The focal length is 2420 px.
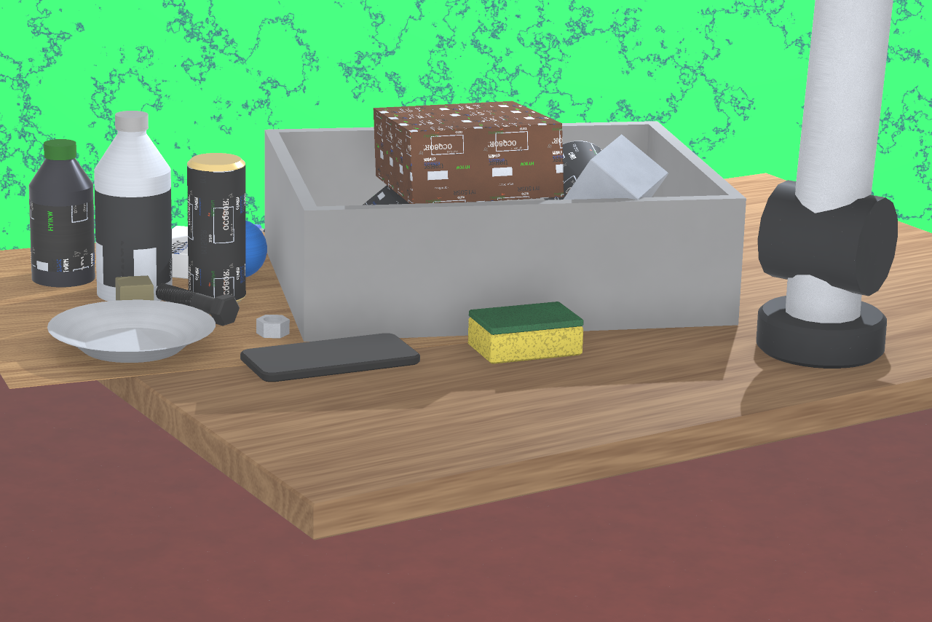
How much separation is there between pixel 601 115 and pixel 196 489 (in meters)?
1.232

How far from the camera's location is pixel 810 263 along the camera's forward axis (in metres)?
2.096

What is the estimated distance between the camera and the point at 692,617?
10.958ft

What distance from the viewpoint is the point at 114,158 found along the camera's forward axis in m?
2.201

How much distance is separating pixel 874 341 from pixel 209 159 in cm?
61.9

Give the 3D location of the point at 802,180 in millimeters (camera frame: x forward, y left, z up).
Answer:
(2100, -291, 113)

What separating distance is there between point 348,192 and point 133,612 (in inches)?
43.30

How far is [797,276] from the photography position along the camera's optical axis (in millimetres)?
2117

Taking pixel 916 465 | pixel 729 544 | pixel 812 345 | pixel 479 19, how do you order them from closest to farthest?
pixel 812 345 → pixel 729 544 → pixel 916 465 → pixel 479 19

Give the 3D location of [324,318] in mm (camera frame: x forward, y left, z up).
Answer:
(2136, 125, -7)

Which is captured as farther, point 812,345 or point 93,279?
point 93,279

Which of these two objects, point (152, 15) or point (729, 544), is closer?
point (729, 544)

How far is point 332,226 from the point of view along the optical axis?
2.111m

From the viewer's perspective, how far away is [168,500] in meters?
3.694

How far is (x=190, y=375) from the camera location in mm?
2048

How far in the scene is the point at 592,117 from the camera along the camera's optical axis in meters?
4.547

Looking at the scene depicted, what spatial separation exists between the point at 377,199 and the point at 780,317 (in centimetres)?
42.8
